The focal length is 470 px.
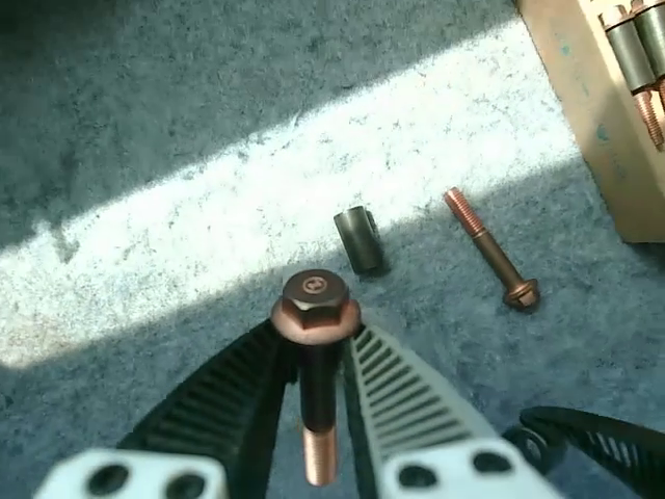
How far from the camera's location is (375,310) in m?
0.264

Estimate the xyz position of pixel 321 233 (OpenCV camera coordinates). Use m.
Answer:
(-0.006, -0.009, 0.266)

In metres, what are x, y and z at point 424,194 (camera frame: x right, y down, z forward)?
(0.051, -0.030, 0.260)

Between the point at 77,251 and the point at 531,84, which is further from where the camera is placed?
the point at 77,251

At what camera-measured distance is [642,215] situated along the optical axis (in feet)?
0.762

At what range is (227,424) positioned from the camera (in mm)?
86

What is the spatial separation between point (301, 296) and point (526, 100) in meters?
0.202

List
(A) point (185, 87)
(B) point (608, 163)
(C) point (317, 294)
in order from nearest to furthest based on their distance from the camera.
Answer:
(C) point (317, 294) < (B) point (608, 163) < (A) point (185, 87)

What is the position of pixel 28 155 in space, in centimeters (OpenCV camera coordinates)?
(-18.2, -5.6, 28.3)

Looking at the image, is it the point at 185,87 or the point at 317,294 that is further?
the point at 185,87

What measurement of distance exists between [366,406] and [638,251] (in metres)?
0.224

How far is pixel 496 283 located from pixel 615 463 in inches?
4.60

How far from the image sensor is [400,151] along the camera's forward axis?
0.261 meters

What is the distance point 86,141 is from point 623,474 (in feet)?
0.997

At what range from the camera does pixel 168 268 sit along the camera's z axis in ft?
0.904

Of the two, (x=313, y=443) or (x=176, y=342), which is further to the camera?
(x=176, y=342)

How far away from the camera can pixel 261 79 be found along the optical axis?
267mm

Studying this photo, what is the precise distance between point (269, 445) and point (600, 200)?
230 mm

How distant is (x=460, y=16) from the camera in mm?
256

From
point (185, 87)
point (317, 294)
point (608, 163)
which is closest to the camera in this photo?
point (317, 294)

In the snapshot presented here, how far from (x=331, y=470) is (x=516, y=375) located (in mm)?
154

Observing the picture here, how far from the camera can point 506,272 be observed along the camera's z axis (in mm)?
252

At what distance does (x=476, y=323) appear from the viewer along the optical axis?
0.849 feet
